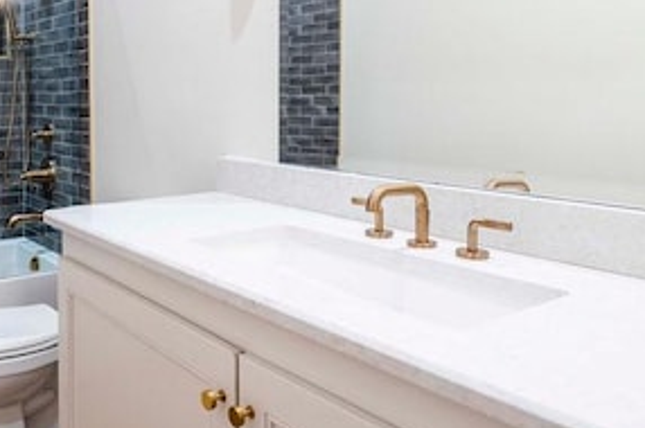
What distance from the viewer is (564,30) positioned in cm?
131

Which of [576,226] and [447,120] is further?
[447,120]

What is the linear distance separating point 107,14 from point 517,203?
1759 millimetres

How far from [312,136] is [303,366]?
34.7 inches

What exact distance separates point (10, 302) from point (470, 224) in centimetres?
207

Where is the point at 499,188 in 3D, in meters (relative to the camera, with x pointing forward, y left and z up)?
(1.40, -0.34, 0.06)

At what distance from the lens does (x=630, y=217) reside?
121 cm

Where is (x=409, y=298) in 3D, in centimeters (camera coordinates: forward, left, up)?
(133, -15, -15)

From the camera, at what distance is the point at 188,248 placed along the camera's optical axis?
4.20 feet

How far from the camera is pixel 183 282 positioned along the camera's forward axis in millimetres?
1168

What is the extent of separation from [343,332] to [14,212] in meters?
2.52

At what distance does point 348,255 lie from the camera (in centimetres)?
143

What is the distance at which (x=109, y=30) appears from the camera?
92.9 inches

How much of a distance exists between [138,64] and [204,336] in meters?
1.39

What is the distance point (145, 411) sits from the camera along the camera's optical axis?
1340 mm

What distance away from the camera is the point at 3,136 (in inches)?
107

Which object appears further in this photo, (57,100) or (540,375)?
(57,100)

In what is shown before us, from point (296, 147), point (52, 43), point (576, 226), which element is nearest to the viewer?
point (576, 226)

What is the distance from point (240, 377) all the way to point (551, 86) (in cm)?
81

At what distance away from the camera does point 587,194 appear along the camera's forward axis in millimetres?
1289

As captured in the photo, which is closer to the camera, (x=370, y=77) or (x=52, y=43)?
(x=370, y=77)

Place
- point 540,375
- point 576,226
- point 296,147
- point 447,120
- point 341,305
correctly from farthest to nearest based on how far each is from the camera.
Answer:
point 296,147 > point 447,120 > point 576,226 > point 341,305 > point 540,375

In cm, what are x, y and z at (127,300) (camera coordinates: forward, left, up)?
(136, 42, -19)
